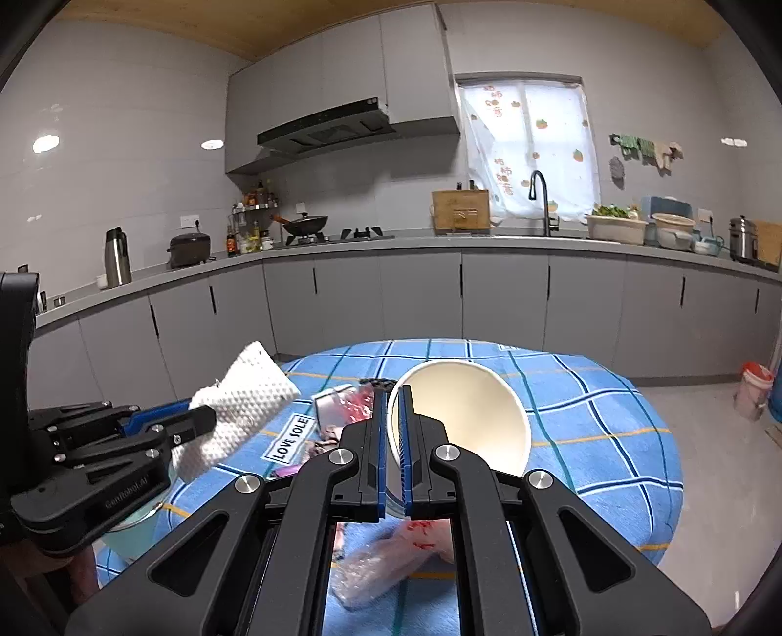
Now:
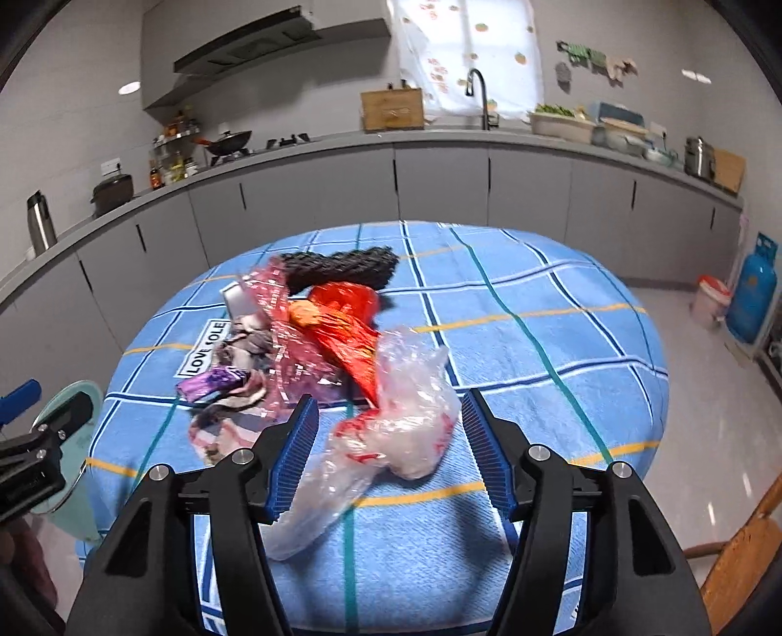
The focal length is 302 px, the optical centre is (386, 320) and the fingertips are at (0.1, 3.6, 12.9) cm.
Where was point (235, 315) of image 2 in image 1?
[326, 423]
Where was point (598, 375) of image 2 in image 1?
[610, 494]
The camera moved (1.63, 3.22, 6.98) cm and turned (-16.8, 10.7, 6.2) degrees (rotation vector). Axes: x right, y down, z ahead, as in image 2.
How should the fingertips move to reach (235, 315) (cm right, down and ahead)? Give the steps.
Same point in image 1: (326, 423)
Lens distortion: too large to triangulate
Depth ≈ 26.4 cm
Right of the camera ≈ -14.5 cm
Down from the camera ≈ -0.4 cm
From the fingertips = (right, down, depth) - fingertips = (-14.5, -0.4, 26.4) - (0.1, 3.6, 12.9) = (-14.6, -4.0, 13.5) cm
Would closing now pinch that exact spot? no
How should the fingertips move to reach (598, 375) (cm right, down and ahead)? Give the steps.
Same point in image 1: (610, 494)
Lens distortion: too large to triangulate
Depth ≈ 18.9 cm
Right of the camera ≈ 16.5 cm
Down from the camera ≈ 4.3 cm
From the fingertips = (right, down, depth) - fingertips = (16.5, 4.3, 18.9) - (0.1, 3.6, 12.9) = (16.4, 0.7, 6.0) cm
Would closing now pinch that exact spot? no
